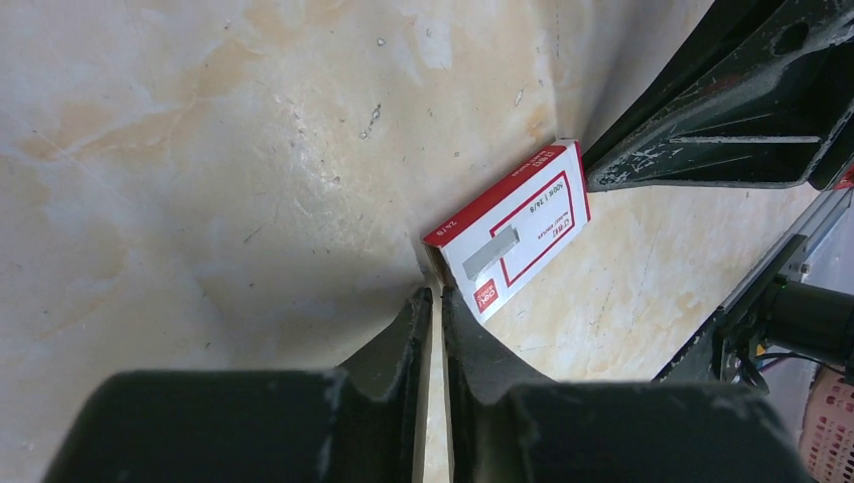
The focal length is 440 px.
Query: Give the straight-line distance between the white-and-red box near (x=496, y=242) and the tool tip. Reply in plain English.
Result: Distance is 1.2 inches.
